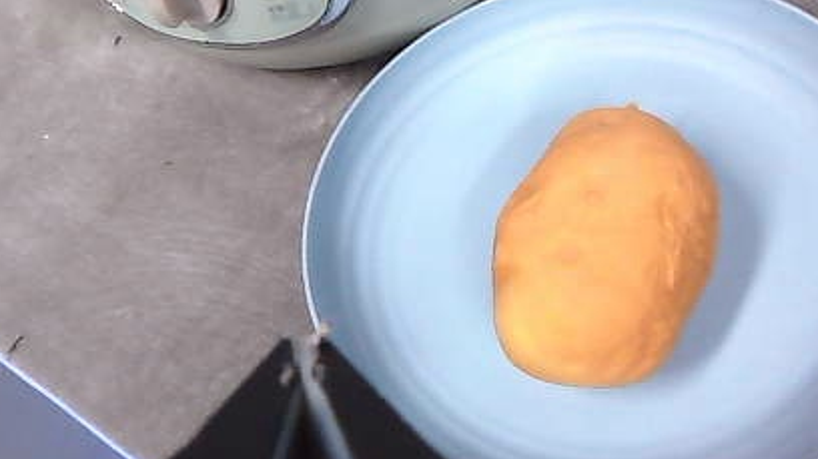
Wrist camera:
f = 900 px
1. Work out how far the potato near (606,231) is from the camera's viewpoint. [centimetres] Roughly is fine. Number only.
26
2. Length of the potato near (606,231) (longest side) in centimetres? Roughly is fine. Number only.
9
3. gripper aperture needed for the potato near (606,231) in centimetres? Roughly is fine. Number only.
6
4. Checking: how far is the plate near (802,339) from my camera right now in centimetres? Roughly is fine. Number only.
28
